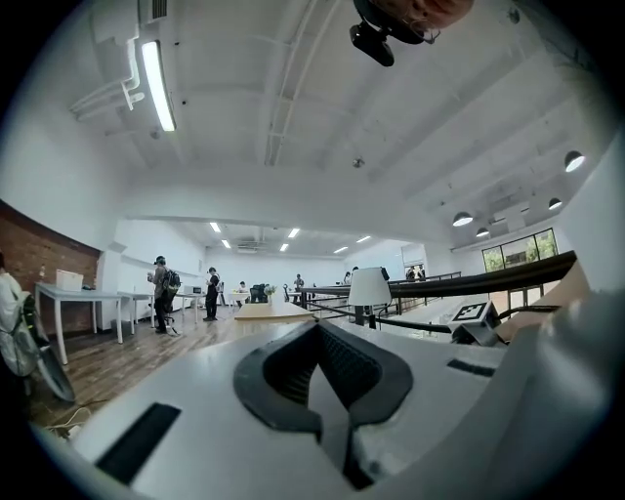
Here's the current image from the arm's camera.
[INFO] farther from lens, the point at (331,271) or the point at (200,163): the point at (331,271)
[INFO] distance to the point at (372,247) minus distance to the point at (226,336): 2.83m
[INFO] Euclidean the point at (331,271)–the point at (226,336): 4.25m
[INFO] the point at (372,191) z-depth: 3.73m
